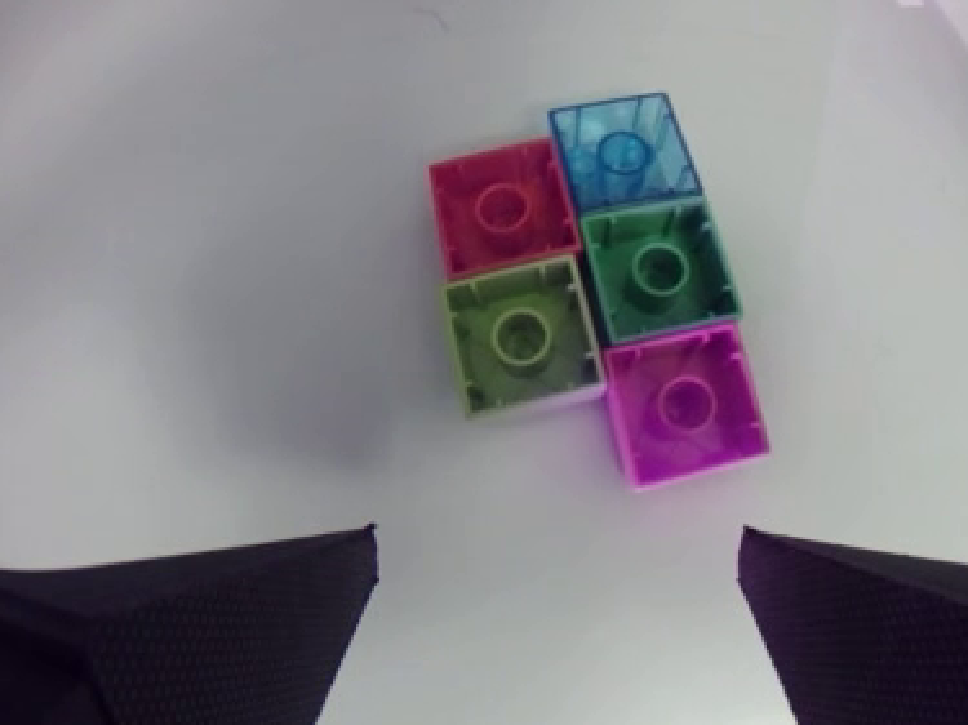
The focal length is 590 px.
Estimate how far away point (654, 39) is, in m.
0.165
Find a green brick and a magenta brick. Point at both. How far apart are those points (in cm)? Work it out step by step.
Green brick: pixel (667, 292), depth ~ 13.1 cm
Magenta brick: pixel (687, 427), depth ~ 12.9 cm
Gap across the image ~ 3.1 cm
Depth gap = 13.1 - 12.9 = 0.2 cm
Straight-line distance = sqrt(gap across the image**2 + depth gap**2) = sqrt(3.1**2 + 0.2**2) = 3.1 cm
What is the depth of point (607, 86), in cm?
16.2
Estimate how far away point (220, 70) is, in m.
0.167
